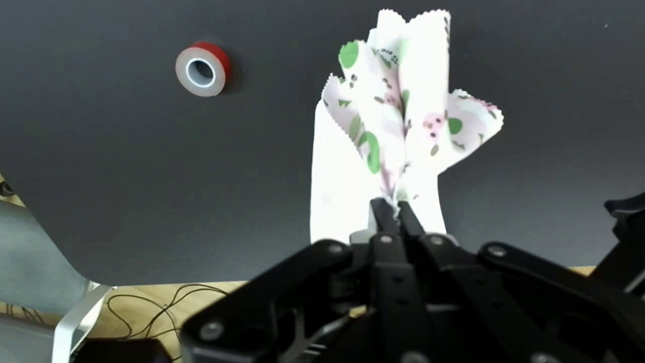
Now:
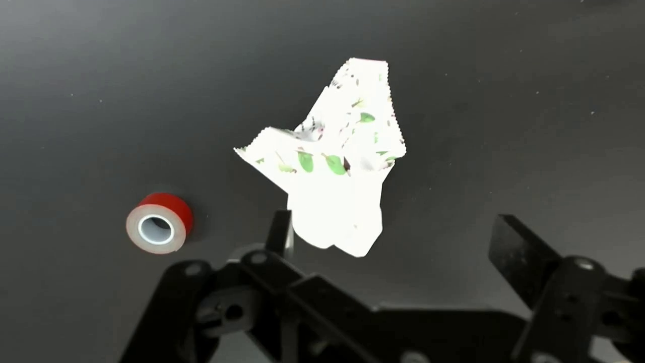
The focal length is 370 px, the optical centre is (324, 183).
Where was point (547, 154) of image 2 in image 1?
[554, 63]
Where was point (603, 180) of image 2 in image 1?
[598, 98]
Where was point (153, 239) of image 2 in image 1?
[196, 81]
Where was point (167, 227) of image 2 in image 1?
[210, 73]
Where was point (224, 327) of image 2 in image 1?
on the gripper
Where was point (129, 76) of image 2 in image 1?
out of view
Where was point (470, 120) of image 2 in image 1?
[493, 17]
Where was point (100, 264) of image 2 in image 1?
[147, 100]
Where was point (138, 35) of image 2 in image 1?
out of view
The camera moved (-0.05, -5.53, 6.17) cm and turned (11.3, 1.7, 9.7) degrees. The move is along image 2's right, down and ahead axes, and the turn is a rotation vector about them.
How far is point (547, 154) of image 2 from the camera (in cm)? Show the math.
In image 1: (554, 63)
Lens distortion: small
Without the rotation = (554, 63) rotated by (-11.3, -1.7, -9.7) degrees = (512, 108)
Shift in y = 108 − 154 = -46 px
Pixels from centre = 108 − 183 = -75 px
Depth = (focal length × move down − pixels from centre × move ahead) ÷ shift = (370 × (-5.53) − (-75) × 6.17) ÷ (-46) = (-2046.1 − (-462.75)) ÷ (-46) = -1583.35 ÷ (-46) = 34.4 cm
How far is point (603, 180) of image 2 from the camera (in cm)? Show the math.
In image 1: (598, 98)
Lens distortion: small
Without the rotation = (598, 98) rotated by (-11.3, -1.7, -9.7) degrees = (561, 132)
Shift in y = 132 − 180 = -48 px
Pixels from centre = 132 − 183 = -51 px
Depth = (focal length × move down − pixels from centre × move ahead) ÷ shift = (370 × (-5.53) − (-51) × 6.17) ÷ (-48) = (-2046.1 − (-314.67)) ÷ (-48) = -1731.43 ÷ (-48) = 36.1 cm
